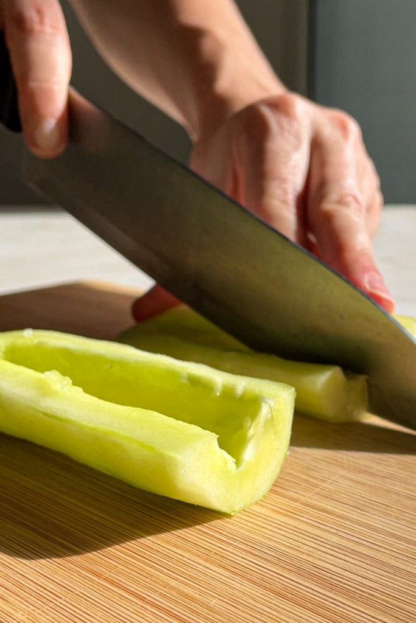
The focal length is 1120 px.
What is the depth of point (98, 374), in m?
0.453
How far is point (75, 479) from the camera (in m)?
0.426
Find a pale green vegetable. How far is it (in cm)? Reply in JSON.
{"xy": [244, 361], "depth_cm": 49.0}
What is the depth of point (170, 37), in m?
0.649
